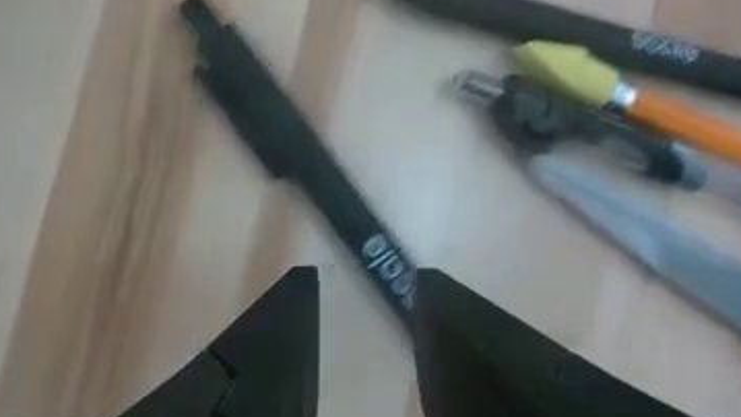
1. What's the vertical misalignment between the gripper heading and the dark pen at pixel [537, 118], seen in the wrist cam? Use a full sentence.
On the wrist cam picture, the dark pen at pixel [537, 118] is away from where the fingers aim, vertically, by 1.4 centimeters up.
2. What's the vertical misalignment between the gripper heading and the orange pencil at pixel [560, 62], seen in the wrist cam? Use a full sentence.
On the wrist cam picture, the orange pencil at pixel [560, 62] is away from where the fingers aim, vertically, by 2.5 centimeters up.
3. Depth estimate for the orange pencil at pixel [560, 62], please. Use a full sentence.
The orange pencil at pixel [560, 62] is at a depth of 15.9 centimeters.
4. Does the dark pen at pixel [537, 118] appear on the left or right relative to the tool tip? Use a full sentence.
Measured against the claw, the dark pen at pixel [537, 118] lies right.
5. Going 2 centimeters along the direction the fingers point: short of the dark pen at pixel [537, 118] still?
Yes.
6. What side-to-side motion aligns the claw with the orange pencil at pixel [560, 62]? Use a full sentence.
The side offset from the fingertips to the orange pencil at pixel [560, 62] works out to 5.0 centimeters to the right.
